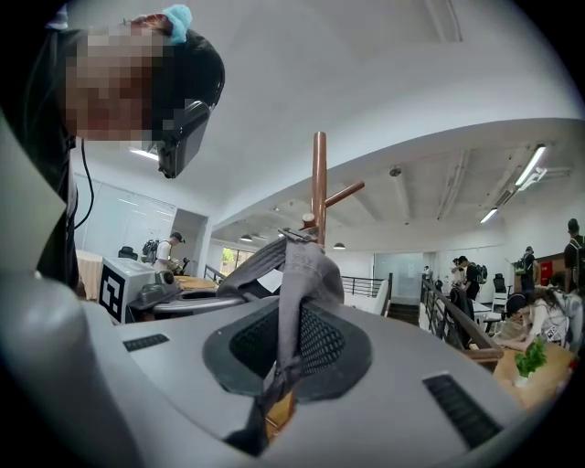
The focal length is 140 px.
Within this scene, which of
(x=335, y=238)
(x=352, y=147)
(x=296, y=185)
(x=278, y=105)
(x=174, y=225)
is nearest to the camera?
(x=352, y=147)

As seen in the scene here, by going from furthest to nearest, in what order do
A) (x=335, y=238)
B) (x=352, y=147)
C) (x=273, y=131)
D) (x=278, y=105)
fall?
1. (x=335, y=238)
2. (x=273, y=131)
3. (x=278, y=105)
4. (x=352, y=147)

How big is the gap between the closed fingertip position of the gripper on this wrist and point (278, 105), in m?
2.667

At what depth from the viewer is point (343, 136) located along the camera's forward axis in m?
1.082

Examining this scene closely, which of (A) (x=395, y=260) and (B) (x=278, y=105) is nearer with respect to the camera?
(B) (x=278, y=105)

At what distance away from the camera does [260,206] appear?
6.614 ft

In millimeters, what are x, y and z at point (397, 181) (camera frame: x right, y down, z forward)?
(2452, -1159, 2709)

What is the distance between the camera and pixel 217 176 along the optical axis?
3.572 metres

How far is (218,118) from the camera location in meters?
2.023

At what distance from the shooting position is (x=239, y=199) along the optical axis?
8.493 feet

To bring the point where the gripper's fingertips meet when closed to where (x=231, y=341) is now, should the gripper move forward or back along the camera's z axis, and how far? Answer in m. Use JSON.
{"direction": "back", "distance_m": 0.054}

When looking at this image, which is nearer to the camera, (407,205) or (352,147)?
(352,147)

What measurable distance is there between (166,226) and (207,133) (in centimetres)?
241.4

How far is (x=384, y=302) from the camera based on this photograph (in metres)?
4.058

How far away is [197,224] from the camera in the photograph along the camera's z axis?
3.477m

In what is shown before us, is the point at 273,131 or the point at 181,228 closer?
the point at 273,131

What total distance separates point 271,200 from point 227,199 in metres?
2.118

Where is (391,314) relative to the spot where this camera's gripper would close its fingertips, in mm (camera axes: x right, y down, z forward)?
(3435, 2869, 3662)

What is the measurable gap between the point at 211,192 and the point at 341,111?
3.633 meters

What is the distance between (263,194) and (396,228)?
517.5 cm

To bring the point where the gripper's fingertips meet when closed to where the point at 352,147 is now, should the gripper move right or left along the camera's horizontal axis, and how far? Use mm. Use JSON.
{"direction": "right", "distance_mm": 483}

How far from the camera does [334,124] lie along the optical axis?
122.2cm

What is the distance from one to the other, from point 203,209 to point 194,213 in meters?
0.274

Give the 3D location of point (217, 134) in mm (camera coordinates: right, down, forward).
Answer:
(-1625, -2064, 2415)

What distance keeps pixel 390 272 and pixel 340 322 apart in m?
6.325

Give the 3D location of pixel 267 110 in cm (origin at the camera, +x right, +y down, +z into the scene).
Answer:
(-42.4, -202.1, 187.2)

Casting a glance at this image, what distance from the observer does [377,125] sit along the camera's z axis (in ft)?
2.731
